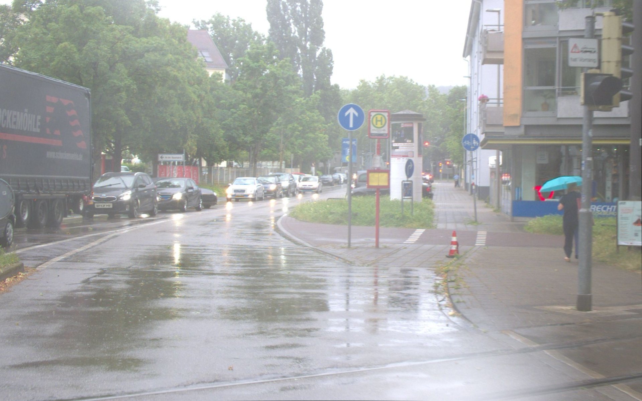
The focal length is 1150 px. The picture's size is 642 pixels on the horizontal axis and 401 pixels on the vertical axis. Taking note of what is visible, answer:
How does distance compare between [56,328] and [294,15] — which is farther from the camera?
[294,15]

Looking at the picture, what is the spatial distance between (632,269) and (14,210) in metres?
10.7

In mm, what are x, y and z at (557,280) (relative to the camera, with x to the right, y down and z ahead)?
(3751, 1307, 17979)

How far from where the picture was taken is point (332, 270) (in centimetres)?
2512

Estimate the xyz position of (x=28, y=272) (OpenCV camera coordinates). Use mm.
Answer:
(-4286, 1119, 16925)

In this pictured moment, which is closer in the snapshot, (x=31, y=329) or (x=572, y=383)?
(x=572, y=383)

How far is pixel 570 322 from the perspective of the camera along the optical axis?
1296 centimetres

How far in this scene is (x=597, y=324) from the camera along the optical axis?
42.5ft

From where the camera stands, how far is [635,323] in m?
12.9

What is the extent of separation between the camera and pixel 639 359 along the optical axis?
1024 cm

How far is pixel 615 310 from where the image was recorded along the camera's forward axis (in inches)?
541

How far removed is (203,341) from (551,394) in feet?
11.9

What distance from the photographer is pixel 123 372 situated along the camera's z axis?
904 cm

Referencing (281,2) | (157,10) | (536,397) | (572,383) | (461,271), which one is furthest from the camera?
(157,10)

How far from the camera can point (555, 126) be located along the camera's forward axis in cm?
3680

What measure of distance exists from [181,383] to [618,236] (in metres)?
18.7

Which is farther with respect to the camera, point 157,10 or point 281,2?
point 157,10

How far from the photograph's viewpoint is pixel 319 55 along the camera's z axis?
24.9 metres

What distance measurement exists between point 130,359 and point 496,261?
14.2 meters

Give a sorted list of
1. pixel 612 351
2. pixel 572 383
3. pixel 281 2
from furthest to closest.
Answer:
pixel 281 2
pixel 612 351
pixel 572 383

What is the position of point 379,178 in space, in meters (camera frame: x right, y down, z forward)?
(1.35, -0.40, 25.60)

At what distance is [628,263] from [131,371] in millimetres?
14332

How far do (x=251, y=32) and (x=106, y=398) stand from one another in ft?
57.4
